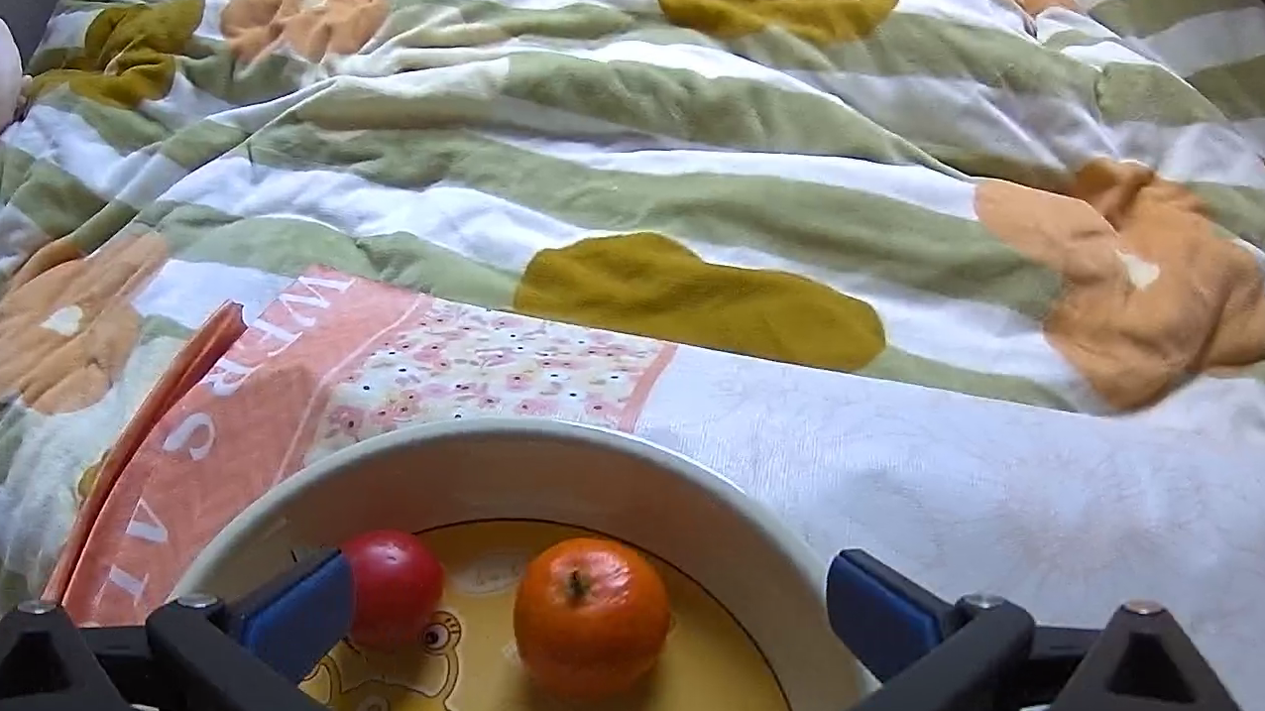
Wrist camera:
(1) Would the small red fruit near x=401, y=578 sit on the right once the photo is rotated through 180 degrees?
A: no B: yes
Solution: B
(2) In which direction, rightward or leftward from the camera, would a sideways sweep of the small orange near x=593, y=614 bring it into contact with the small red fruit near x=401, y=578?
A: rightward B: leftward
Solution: B
